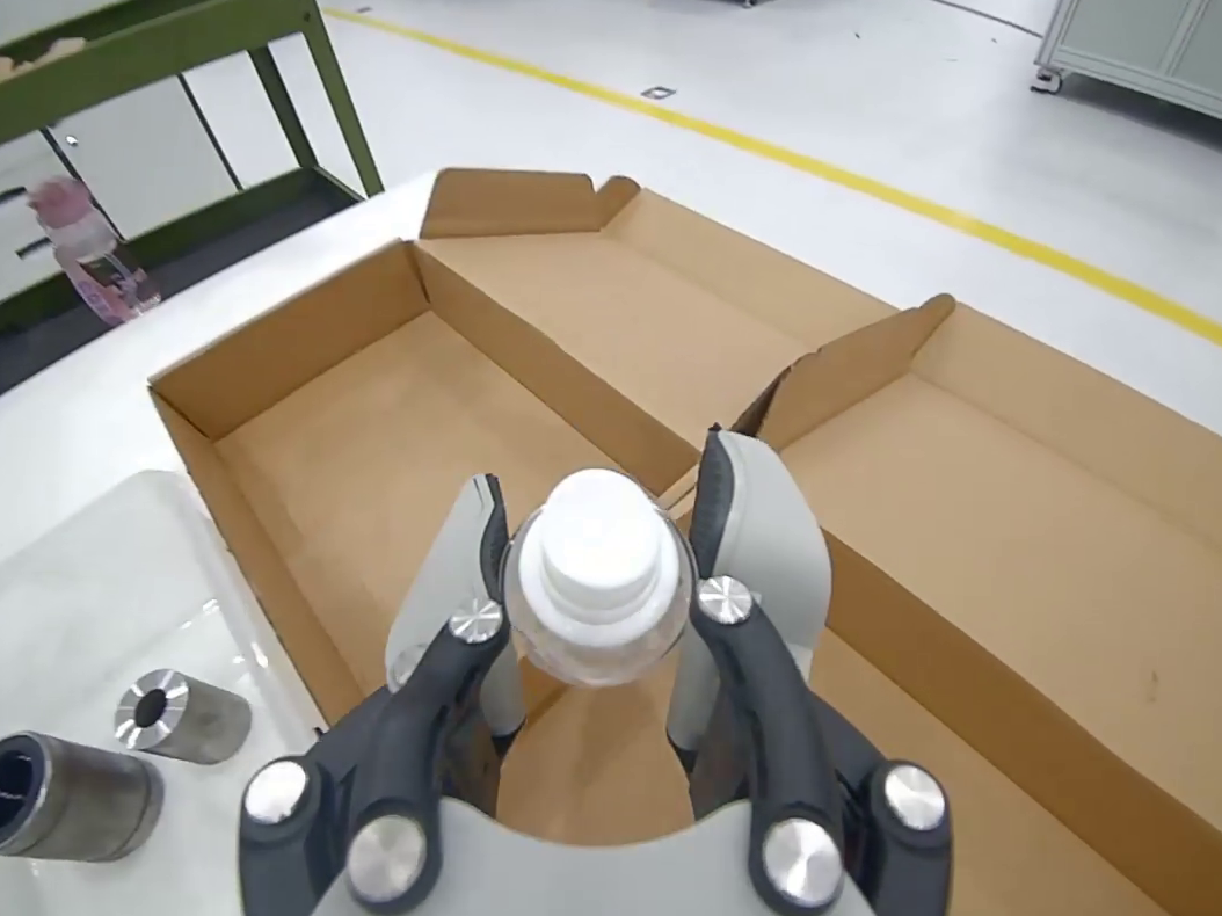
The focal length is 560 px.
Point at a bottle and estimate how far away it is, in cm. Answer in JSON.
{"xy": [100, 269], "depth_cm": 80.5}
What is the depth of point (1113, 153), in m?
1.700
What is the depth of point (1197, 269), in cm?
133.5
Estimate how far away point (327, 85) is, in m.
0.709
